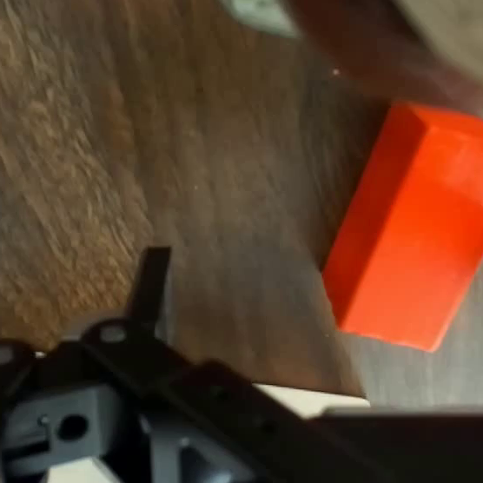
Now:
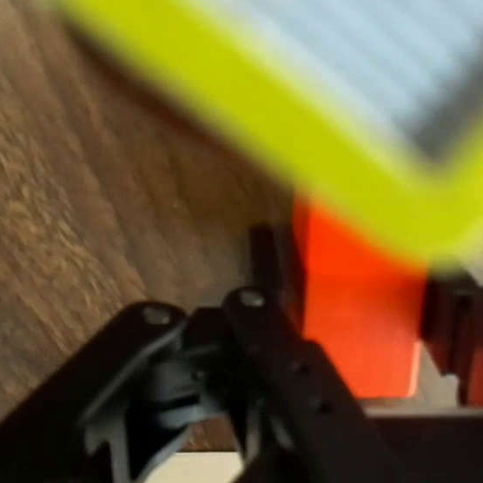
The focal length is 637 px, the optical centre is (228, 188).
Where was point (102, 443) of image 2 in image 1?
on the gripper
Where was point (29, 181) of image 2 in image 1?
[55, 83]
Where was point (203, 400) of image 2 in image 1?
on the gripper
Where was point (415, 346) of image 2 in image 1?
moved
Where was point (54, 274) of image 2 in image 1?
[62, 180]
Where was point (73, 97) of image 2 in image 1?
[116, 10]
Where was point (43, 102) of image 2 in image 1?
[85, 9]
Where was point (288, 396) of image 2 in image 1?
on the gripper
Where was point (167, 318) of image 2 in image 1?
on the gripper
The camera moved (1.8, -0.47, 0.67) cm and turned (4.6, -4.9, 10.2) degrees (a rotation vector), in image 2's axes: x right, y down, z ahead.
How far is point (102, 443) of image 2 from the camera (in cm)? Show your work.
Same point in image 1: it moves with the camera, so can't triangulate
Depth by eye ≈ 9.5 cm
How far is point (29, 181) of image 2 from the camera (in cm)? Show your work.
Same point in image 1: (55, 83)
Lens distortion: small
Corrected for the turn = (55, 83) rotated by (-4.6, 4.9, -10.2) degrees = (102, 163)
Disparity in x = 102 - 29 = 73 px
Pixels from centre = 102 - 228 = -126 px
Depth = (focal length · move right - pixels from centre · move ahead) / disparity = (637 · 1.8 - (-126) · 0.67) / 73 = (1146.6 - (-84.42)) / 73 = 1231.02 / 73 = 16.9 cm
